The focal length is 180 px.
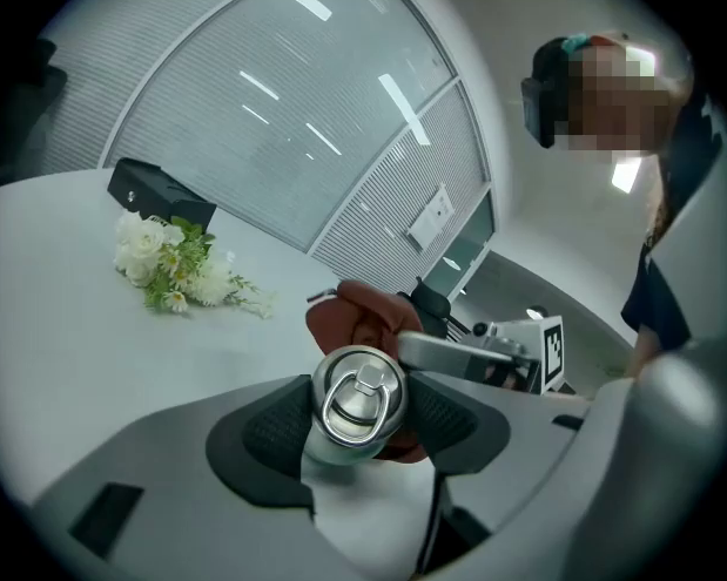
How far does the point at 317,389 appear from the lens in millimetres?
79

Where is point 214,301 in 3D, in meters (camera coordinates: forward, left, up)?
(0.198, 0.202, -0.015)

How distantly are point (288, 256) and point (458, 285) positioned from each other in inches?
91.32

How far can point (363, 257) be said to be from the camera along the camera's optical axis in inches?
45.00

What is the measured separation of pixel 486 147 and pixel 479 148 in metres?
0.07

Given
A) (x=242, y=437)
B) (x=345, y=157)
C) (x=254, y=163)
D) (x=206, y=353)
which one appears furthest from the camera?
(x=345, y=157)

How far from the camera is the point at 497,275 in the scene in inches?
106.63

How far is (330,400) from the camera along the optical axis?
0.07 m

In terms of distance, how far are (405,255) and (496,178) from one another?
1.43m

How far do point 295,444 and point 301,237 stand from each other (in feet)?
3.02

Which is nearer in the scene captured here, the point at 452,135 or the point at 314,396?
the point at 314,396

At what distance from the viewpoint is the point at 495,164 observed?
4.371ft

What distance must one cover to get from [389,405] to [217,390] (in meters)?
0.16

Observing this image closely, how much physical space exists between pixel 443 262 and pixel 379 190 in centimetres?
113.2

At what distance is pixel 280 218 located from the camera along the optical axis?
754mm

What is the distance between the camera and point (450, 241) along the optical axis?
5.170ft

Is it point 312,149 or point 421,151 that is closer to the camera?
point 312,149

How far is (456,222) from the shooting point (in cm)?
147.5

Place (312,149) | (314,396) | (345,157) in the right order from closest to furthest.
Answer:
(314,396) < (312,149) < (345,157)

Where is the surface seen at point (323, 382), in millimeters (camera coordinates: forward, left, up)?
(81, 19, -45)

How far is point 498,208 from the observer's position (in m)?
1.77

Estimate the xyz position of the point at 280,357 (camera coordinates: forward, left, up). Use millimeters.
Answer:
(220, 113, -92)

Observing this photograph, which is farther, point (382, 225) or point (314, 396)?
point (382, 225)
